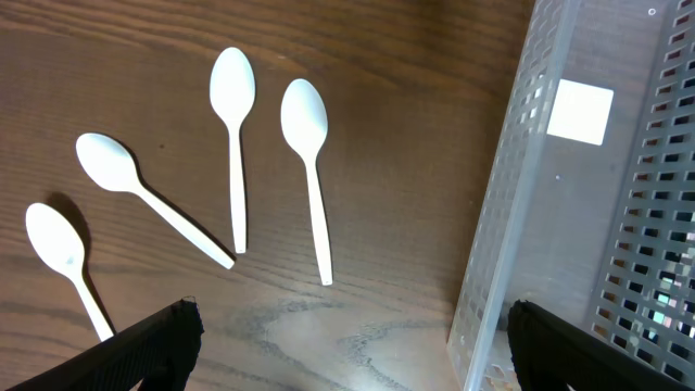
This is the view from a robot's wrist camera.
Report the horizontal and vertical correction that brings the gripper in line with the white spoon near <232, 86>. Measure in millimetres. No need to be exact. 95 millimetres left; 26 millimetres up.
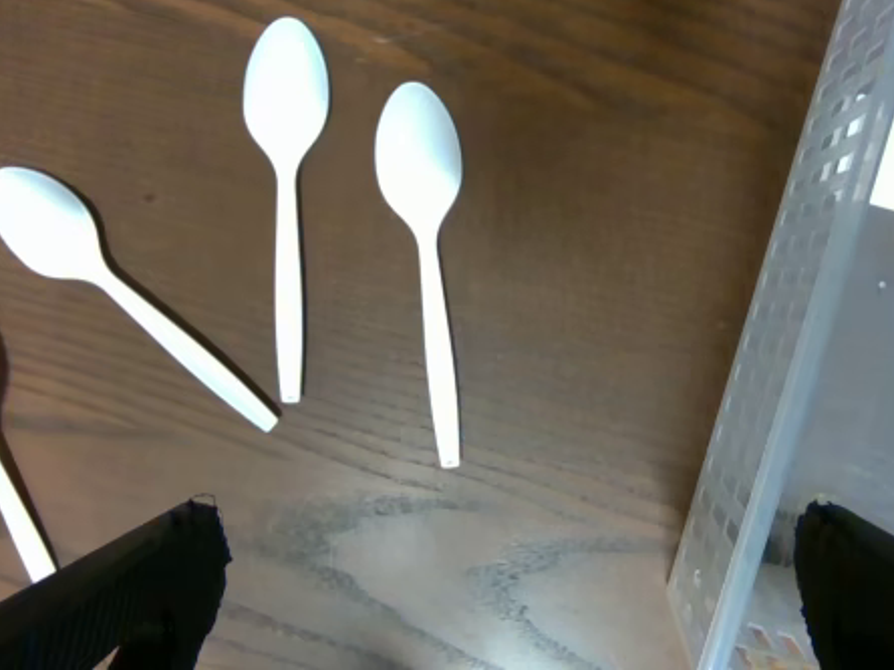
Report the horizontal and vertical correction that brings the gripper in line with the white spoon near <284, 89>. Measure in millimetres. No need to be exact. 94 millimetres left; 33 millimetres up.
